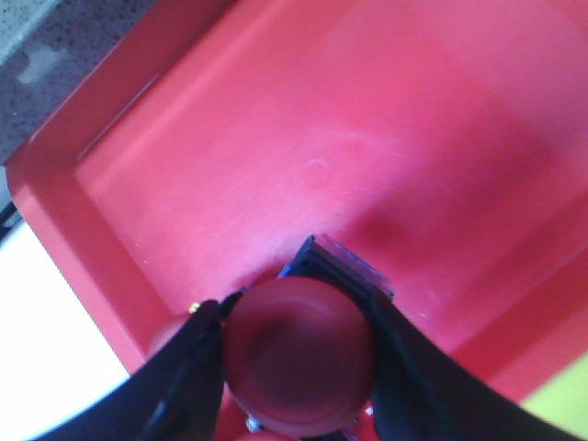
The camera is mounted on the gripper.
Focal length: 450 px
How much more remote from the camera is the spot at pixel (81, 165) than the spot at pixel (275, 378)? About 6.7in
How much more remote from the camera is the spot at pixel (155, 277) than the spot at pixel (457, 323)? About 1.8in
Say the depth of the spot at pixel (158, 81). About 10.3in
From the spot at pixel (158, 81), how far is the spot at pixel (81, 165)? About 2.7in
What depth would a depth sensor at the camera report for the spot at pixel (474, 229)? About 8.4in
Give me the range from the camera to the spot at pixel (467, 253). About 8.4in
